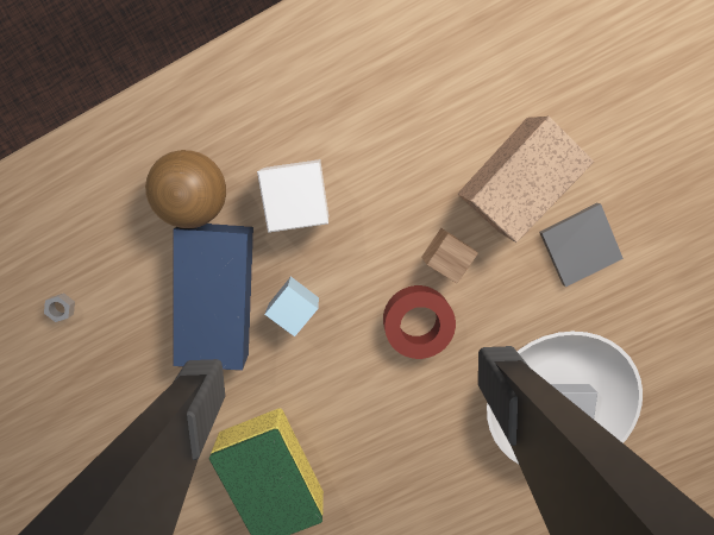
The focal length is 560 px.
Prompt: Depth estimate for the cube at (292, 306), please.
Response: 430mm

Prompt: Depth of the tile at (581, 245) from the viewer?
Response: 451mm

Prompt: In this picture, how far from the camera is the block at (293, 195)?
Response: 395mm

